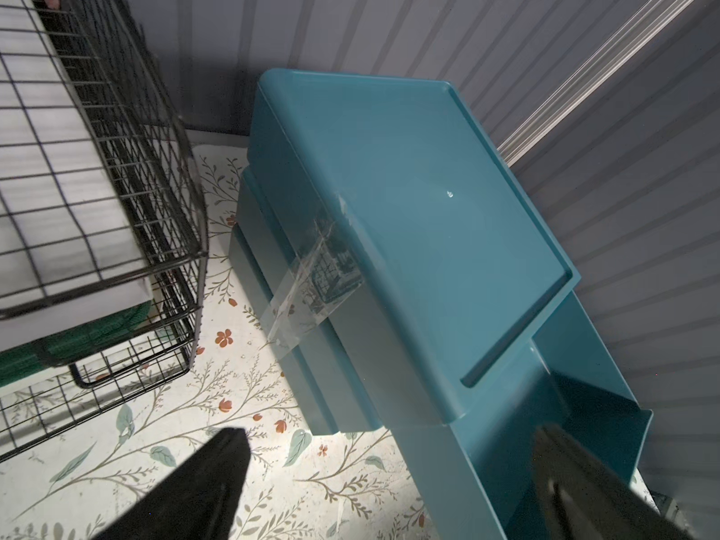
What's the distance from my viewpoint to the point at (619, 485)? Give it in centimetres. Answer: 6.4 centimetres
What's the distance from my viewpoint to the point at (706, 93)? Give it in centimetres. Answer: 41.9 centimetres
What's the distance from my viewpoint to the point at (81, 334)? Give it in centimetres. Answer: 16.0 centimetres
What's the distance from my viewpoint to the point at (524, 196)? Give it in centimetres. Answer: 24.3 centimetres
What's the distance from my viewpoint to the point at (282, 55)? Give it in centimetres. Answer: 37.7 centimetres
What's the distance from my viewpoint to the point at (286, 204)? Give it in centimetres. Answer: 20.0 centimetres
